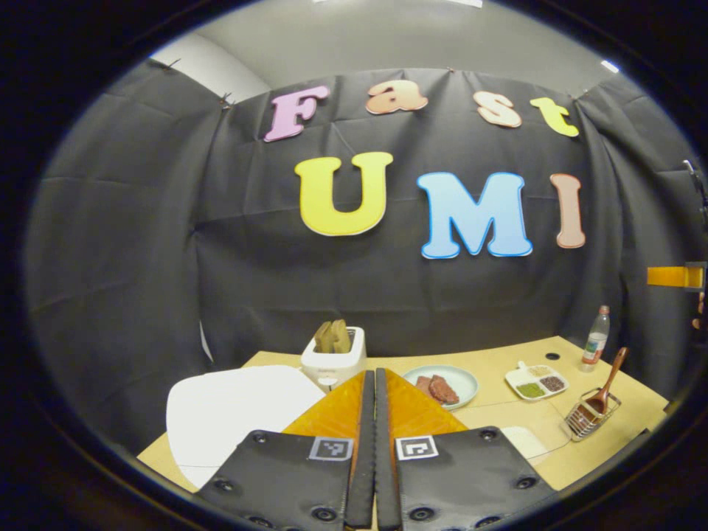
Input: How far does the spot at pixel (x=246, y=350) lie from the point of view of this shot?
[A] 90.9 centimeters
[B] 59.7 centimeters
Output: A
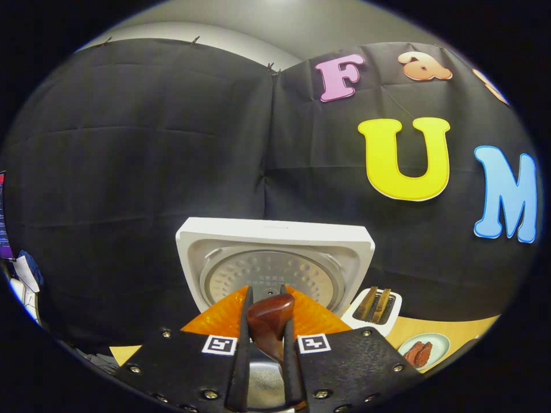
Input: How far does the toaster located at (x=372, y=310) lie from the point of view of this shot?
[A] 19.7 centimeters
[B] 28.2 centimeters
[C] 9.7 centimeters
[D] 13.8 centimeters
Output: B
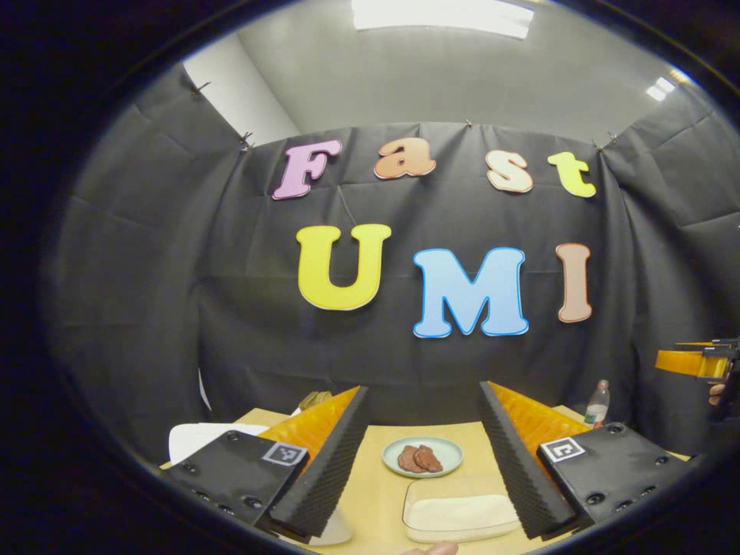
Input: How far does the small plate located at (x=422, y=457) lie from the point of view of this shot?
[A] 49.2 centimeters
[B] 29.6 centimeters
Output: A
